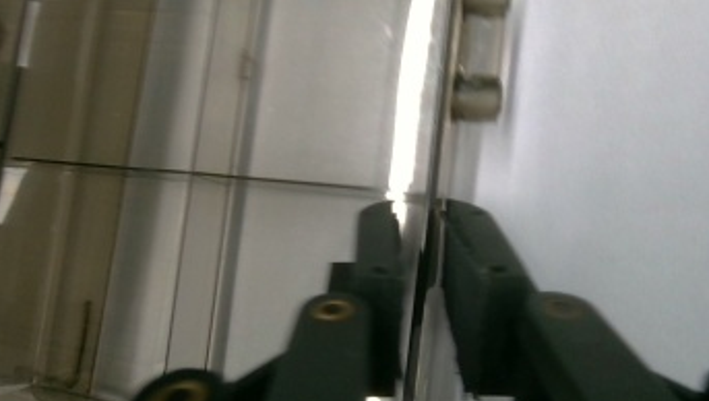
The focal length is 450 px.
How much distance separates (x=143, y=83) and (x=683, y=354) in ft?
0.571

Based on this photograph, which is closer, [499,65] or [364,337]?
[364,337]

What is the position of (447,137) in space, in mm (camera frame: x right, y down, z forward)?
(25, -17, 119)

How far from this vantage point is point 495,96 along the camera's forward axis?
0.101m

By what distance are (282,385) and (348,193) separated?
79 millimetres

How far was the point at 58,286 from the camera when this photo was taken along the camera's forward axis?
150 mm

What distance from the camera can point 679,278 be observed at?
0.100 metres

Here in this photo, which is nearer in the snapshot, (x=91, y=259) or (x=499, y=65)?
(x=499, y=65)

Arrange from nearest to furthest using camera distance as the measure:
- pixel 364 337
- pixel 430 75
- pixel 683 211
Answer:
pixel 364 337
pixel 683 211
pixel 430 75

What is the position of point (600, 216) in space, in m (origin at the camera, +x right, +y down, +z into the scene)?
(0.060, 0.004, 0.107)

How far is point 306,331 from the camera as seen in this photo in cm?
6.4

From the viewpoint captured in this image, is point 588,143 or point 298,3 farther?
point 298,3

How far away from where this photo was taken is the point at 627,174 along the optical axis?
0.106 m

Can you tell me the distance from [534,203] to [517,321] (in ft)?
0.166

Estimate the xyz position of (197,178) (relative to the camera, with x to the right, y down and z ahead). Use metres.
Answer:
(-0.050, -0.007, 0.144)

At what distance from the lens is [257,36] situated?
5.64 inches

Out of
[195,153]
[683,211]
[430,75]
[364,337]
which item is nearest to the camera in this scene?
[364,337]

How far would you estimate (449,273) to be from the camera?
0.089 metres

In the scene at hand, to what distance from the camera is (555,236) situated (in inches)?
4.32

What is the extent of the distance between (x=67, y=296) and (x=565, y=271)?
0.503 ft

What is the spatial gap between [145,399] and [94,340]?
11.4 centimetres

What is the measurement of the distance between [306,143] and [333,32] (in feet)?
0.112

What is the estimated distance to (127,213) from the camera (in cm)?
15.1
